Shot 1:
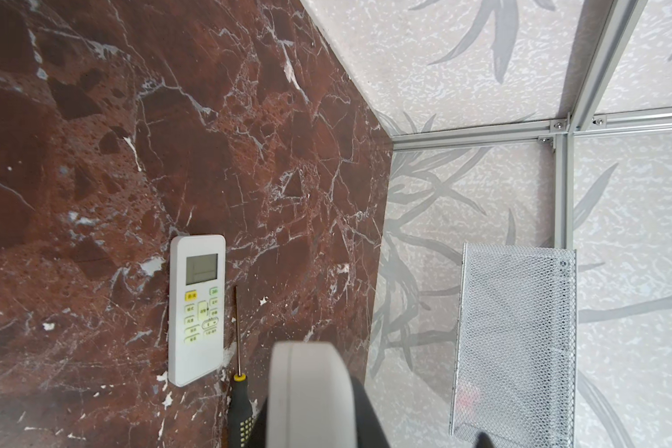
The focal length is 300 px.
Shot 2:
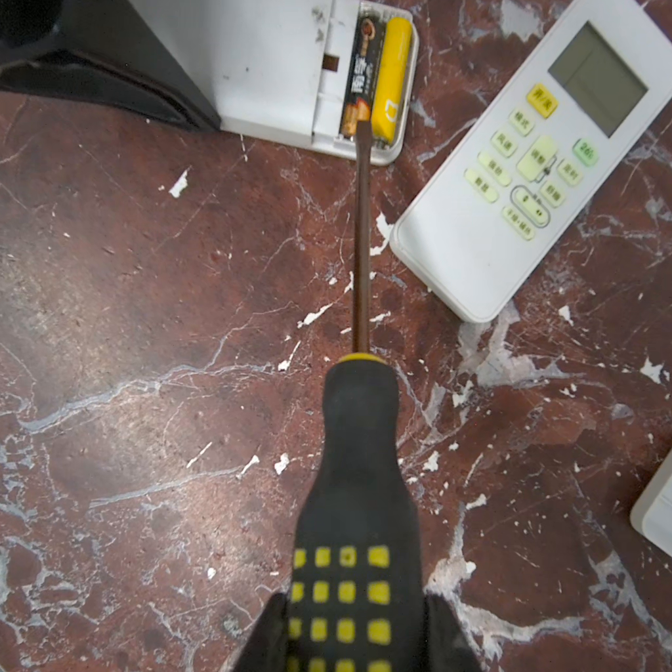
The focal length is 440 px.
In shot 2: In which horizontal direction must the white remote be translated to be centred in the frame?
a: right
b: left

b

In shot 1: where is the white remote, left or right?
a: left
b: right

a

